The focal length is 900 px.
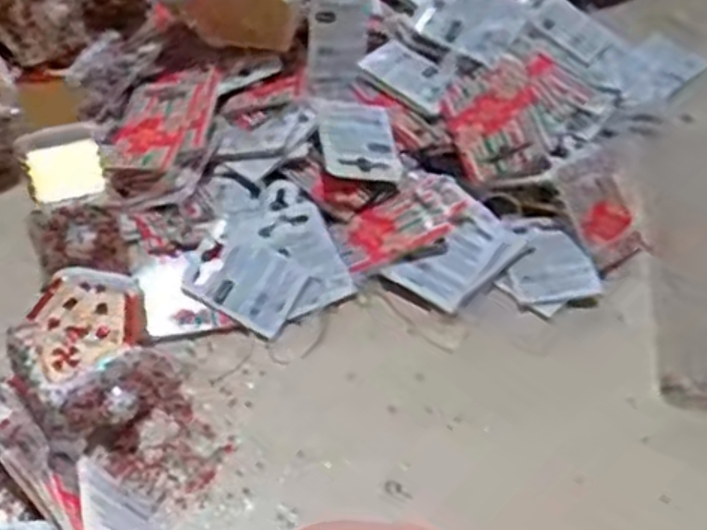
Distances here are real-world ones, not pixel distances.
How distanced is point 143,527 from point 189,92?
0.254 metres

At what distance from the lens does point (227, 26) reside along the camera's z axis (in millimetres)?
530

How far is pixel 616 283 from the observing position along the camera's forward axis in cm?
51.5

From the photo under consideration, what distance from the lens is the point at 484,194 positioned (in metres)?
0.534

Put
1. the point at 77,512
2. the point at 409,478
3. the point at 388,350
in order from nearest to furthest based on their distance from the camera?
the point at 77,512 → the point at 409,478 → the point at 388,350

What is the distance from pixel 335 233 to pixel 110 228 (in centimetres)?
12.9

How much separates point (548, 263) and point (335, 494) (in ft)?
0.587

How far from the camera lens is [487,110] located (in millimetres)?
540

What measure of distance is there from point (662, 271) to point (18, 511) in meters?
0.366

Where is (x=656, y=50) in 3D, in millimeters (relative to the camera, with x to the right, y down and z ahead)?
(186, -133, 632)

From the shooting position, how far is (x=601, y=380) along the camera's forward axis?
48.3cm

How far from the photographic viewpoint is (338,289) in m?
0.495

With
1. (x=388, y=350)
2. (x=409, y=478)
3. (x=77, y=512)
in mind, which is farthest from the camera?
(x=388, y=350)

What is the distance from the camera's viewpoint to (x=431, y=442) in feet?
1.468

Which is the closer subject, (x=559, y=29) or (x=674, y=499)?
(x=674, y=499)

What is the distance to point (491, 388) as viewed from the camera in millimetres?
472

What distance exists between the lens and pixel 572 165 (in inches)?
21.26

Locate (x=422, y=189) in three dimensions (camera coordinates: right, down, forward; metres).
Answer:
(0.036, -0.040, 0.521)

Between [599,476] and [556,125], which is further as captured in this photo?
[556,125]

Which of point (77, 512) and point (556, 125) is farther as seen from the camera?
point (556, 125)

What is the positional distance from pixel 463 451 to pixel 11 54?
1.155 ft

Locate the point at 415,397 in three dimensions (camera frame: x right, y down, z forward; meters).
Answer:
(0.030, 0.068, 0.466)

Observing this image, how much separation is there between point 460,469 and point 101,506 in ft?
0.568
